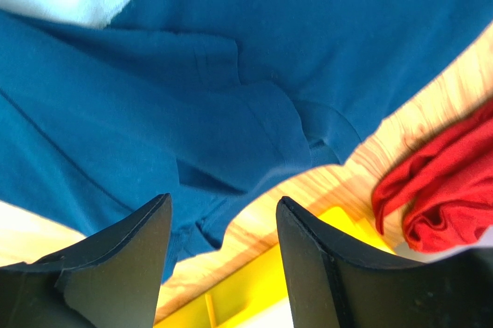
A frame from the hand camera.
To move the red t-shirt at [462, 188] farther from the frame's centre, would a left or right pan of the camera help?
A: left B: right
A
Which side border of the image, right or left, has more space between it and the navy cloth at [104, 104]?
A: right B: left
A
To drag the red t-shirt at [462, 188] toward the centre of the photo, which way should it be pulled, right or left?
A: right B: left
B
